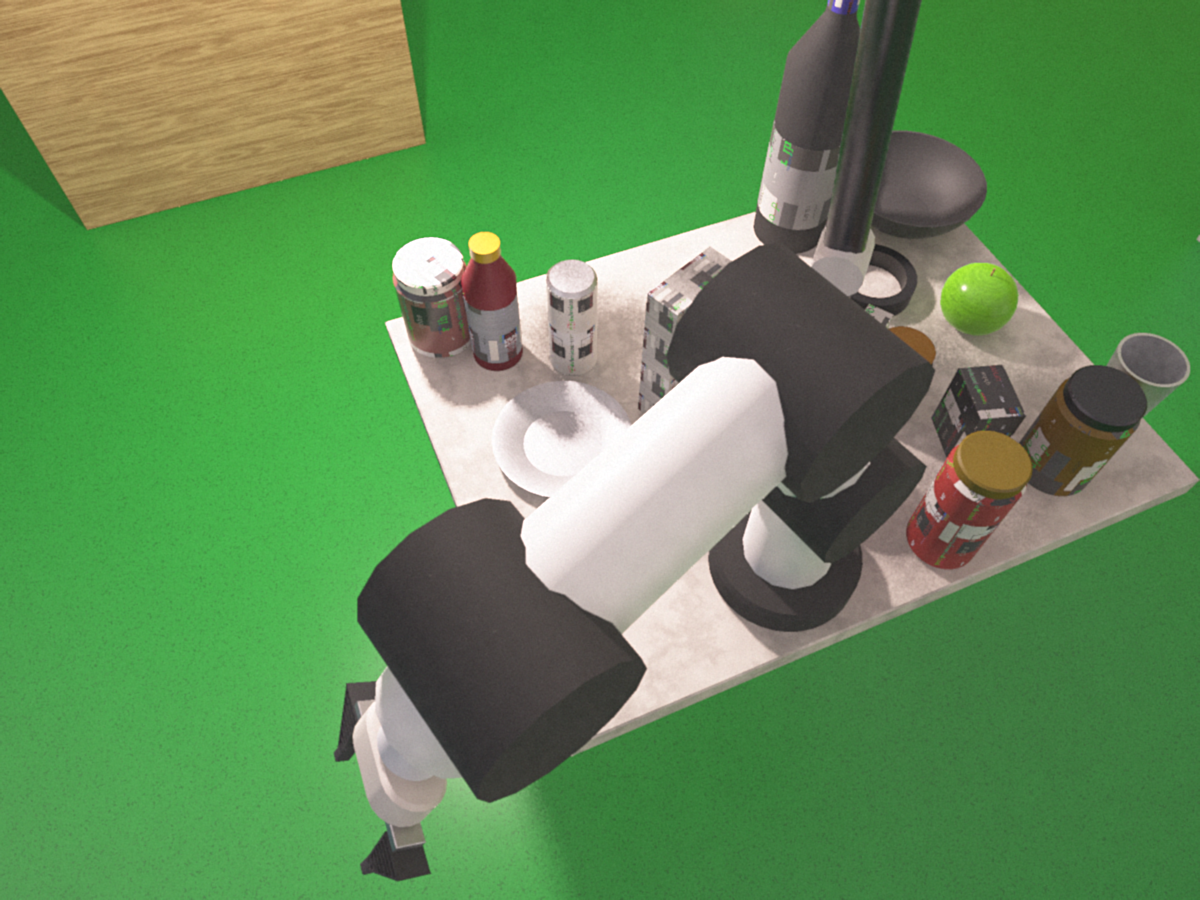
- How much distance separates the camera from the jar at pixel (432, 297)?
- 37.2 inches
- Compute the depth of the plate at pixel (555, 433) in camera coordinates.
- 38.2 inches
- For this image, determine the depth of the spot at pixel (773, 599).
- 32.8 inches
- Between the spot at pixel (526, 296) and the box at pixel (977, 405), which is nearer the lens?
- the box at pixel (977, 405)
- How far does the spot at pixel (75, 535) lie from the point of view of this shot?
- 69.1 inches
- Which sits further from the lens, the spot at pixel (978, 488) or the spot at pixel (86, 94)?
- the spot at pixel (86, 94)
